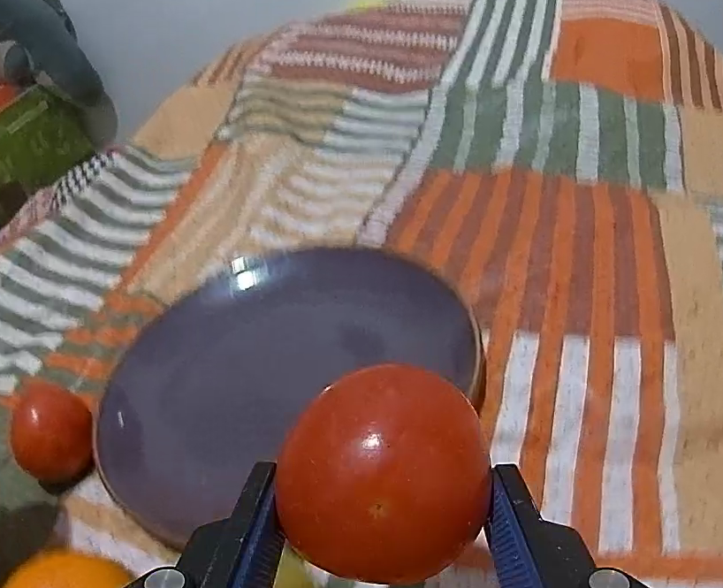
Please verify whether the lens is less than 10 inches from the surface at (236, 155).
Nope
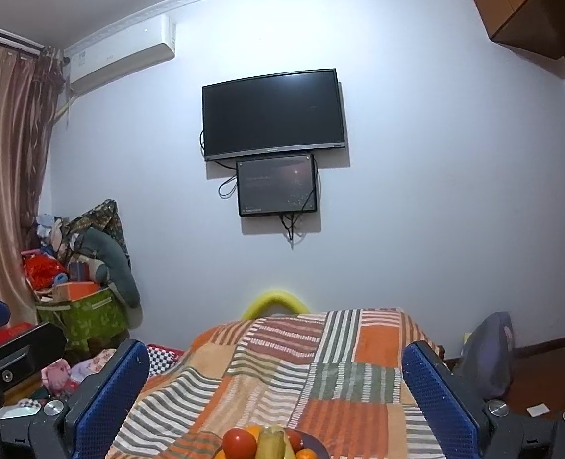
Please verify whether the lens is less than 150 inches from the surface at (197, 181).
Yep
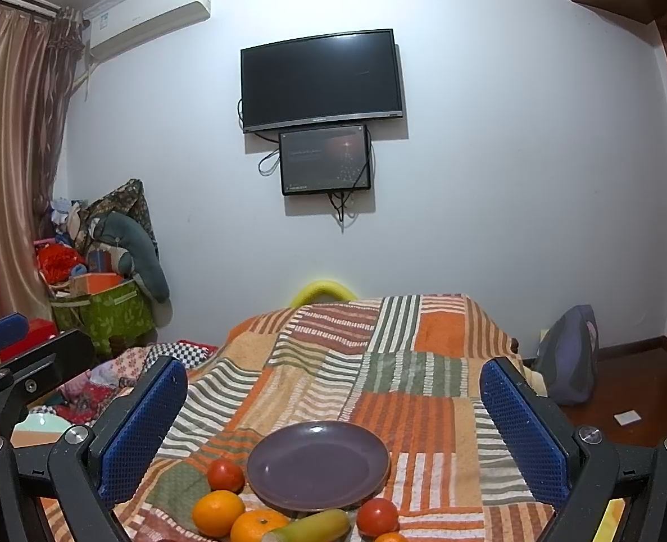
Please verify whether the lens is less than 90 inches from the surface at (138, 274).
Yep
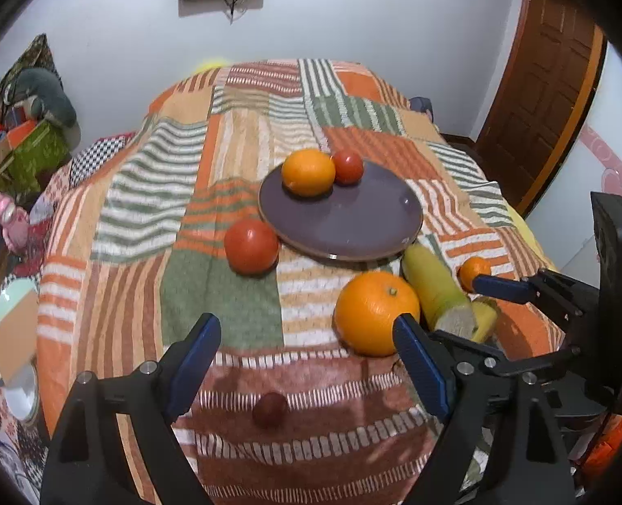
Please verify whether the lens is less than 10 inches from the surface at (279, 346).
Yep
